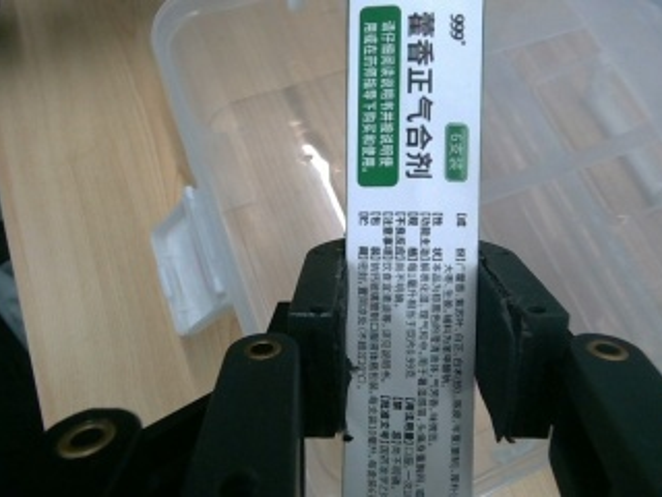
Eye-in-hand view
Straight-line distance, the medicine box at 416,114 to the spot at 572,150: 0.330 metres.
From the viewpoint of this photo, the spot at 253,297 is 0.320 metres away.
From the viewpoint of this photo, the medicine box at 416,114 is 0.092 metres away.
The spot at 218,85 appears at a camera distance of 0.381 metres.
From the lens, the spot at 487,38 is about 0.397 metres away.
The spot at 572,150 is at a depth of 0.360 metres.
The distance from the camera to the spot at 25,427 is 0.344 metres.
